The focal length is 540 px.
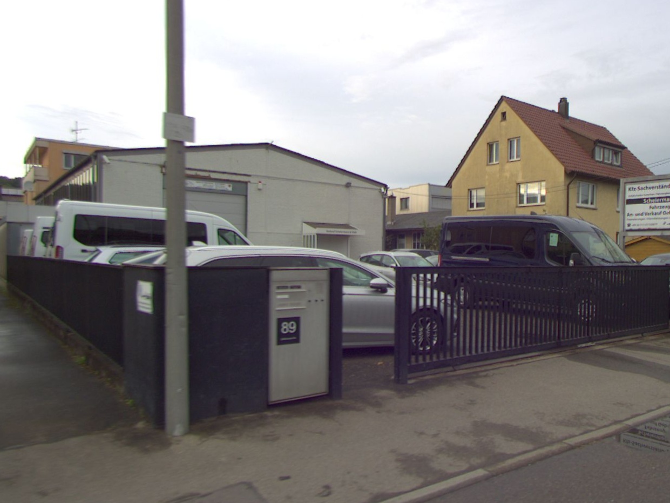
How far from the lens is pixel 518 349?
7342 millimetres

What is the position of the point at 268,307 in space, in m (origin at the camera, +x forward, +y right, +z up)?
(5.18, -0.62, -0.52)

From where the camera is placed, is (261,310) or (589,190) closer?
(261,310)

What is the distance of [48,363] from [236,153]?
20735 mm

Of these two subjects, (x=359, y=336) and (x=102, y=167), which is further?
(x=102, y=167)

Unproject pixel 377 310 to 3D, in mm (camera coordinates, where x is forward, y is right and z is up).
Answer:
(7446, 596, -796)

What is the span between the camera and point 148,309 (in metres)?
4.72

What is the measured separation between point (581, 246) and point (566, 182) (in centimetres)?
1965

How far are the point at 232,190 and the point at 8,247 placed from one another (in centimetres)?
925

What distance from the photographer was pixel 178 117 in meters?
4.41

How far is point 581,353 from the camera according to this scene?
306 inches

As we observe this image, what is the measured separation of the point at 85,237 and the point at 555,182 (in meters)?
24.7

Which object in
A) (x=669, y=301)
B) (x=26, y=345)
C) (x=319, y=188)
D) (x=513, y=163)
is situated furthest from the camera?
(x=513, y=163)

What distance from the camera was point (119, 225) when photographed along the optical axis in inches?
539

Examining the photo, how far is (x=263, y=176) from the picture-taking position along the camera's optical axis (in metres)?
27.7

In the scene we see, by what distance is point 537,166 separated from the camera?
30513 millimetres

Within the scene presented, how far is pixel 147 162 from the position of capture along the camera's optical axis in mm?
24813

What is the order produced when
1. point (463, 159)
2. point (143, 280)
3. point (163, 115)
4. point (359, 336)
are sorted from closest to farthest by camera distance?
point (163, 115) → point (143, 280) → point (359, 336) → point (463, 159)

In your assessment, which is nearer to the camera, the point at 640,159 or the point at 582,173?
the point at 582,173

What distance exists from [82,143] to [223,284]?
48280 millimetres

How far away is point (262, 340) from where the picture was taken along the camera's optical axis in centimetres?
497

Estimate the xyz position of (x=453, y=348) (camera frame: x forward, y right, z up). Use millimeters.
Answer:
(8037, 1819, -1426)

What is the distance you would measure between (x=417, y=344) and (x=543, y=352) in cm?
197
